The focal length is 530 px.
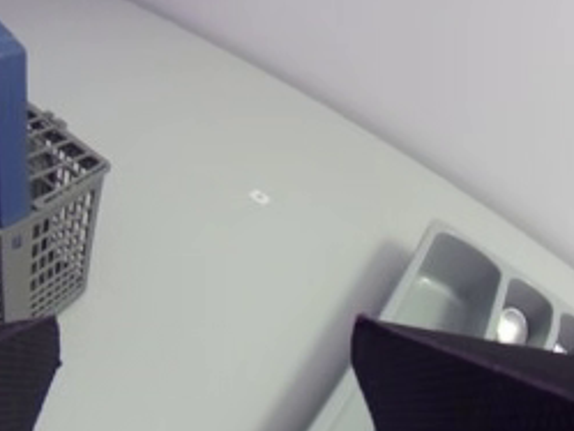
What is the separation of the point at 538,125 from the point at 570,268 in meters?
0.195

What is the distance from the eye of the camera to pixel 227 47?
792mm

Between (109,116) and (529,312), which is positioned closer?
(529,312)

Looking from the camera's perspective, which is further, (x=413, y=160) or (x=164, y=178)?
(x=413, y=160)

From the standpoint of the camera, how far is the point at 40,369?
3.50 inches

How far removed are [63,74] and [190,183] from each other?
238 millimetres

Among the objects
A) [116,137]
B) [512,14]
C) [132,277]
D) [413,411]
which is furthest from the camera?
[512,14]

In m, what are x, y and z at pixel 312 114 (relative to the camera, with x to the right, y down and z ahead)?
(0.036, -0.137, 0.705)

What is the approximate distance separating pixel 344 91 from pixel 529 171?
0.282m

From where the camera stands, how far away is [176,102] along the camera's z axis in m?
0.608

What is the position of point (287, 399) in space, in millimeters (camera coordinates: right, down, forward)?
(3, 129, 351)

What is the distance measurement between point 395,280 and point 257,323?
16.0cm

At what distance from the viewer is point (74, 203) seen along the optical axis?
0.906 ft

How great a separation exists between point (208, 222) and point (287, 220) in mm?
81

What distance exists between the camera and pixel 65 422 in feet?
0.915

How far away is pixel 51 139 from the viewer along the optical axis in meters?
0.296

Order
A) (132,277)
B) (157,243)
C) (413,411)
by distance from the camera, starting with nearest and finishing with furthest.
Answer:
(413,411), (132,277), (157,243)

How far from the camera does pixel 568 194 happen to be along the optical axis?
62.6cm

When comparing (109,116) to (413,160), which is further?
(413,160)

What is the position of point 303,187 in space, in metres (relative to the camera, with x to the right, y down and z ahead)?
(0.017, -0.029, 0.560)

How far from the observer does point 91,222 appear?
29.7cm

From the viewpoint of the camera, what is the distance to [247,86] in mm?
706

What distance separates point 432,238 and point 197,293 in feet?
0.703
